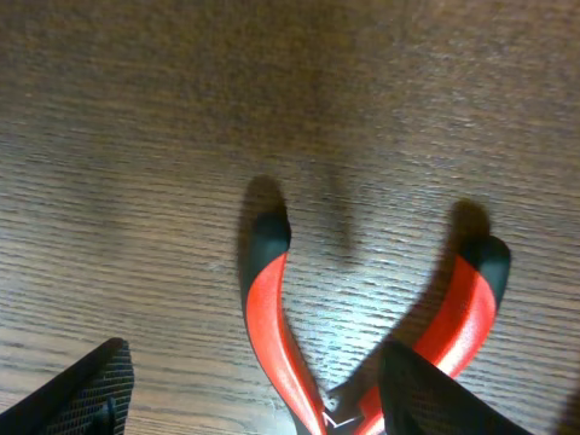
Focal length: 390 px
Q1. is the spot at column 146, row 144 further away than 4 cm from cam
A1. Yes.

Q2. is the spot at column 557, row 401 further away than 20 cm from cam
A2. No.

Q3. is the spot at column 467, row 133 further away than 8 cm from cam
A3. Yes.

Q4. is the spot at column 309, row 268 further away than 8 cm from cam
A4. Yes.

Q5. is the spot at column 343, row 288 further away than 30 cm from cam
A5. No.

